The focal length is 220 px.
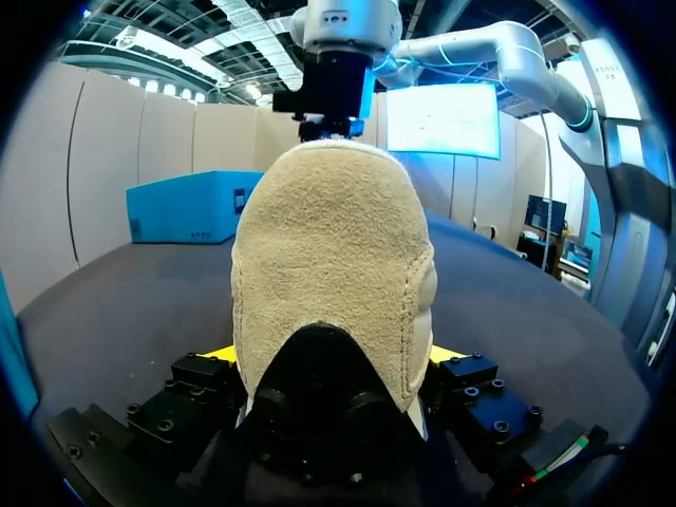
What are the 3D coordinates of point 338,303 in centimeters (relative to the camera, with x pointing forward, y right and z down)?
(6.2, 0.1, 1.3)

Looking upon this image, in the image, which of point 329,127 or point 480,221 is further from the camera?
point 480,221

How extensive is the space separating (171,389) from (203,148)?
108.31 inches

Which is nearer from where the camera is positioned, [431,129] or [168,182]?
[168,182]

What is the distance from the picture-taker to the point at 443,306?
20.8 centimetres

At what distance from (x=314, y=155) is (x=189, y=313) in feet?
0.640

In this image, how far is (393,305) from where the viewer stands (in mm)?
63

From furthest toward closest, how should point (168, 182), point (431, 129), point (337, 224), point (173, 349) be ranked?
point (431, 129)
point (168, 182)
point (173, 349)
point (337, 224)

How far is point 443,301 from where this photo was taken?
0.217m

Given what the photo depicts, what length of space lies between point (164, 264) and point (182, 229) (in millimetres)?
125

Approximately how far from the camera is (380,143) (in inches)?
82.00

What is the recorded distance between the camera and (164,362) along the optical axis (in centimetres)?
11.4

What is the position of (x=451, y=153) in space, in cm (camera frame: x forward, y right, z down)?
(151.0, 94.4, -86.2)

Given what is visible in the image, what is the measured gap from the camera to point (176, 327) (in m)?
0.153

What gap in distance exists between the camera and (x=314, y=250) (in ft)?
0.208

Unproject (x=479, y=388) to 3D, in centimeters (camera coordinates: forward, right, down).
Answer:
(6.1, 5.4, 4.9)

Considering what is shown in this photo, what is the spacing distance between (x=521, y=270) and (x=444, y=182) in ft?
6.527

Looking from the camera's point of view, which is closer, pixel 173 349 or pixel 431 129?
pixel 173 349

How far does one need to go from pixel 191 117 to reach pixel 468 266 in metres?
2.782

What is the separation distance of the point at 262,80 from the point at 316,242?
5.972m

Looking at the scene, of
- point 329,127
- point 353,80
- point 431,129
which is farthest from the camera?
point 431,129

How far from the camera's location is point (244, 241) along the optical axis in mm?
67

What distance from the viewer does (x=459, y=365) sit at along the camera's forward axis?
0.073 meters
